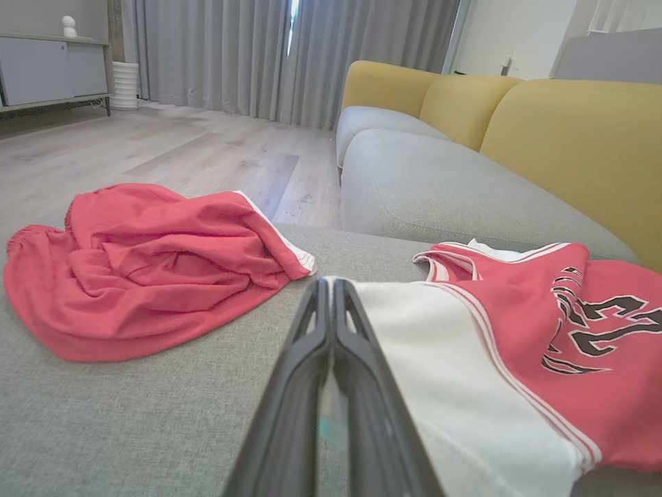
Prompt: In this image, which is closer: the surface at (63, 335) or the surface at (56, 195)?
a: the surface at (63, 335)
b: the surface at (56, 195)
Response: a

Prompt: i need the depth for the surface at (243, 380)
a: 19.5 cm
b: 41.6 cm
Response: a

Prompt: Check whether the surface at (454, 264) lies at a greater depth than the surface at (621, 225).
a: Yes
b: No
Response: b

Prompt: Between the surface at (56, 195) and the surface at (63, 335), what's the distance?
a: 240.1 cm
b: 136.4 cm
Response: b

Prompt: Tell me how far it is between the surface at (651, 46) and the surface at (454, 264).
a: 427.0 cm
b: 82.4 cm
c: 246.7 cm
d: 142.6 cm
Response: d

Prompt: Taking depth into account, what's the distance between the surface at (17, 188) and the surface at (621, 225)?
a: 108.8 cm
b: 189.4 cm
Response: b

